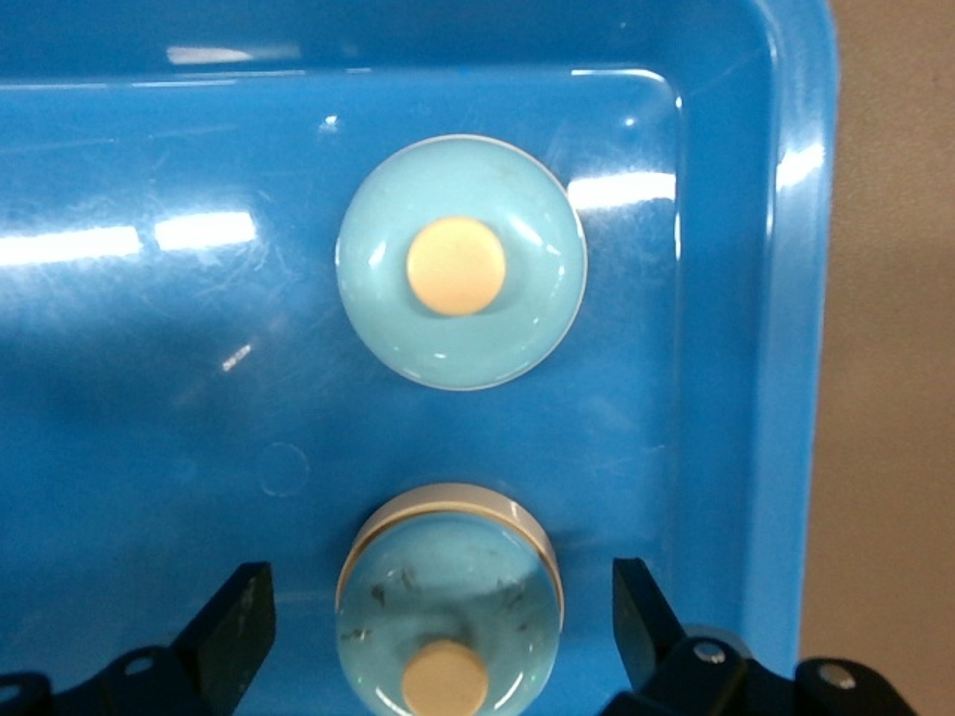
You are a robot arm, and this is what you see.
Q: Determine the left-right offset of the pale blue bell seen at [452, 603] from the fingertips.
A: 0.4 centimeters to the right
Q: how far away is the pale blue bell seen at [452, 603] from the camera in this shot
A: 13.4 centimeters
